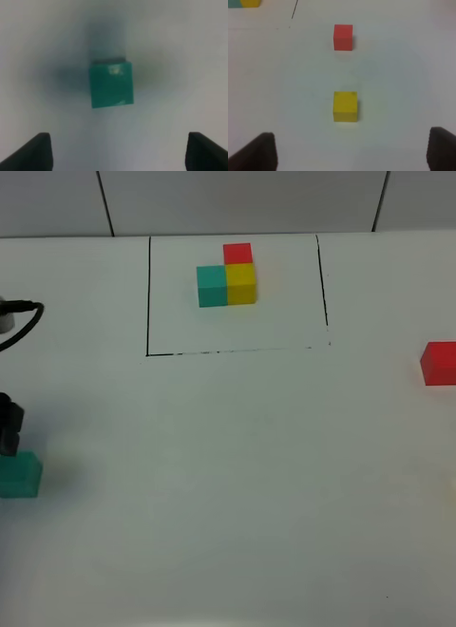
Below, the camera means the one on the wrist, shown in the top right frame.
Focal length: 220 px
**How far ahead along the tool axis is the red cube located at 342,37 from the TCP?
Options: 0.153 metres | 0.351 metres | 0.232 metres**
0.351 metres

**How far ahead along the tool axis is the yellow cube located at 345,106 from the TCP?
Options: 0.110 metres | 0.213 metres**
0.213 metres

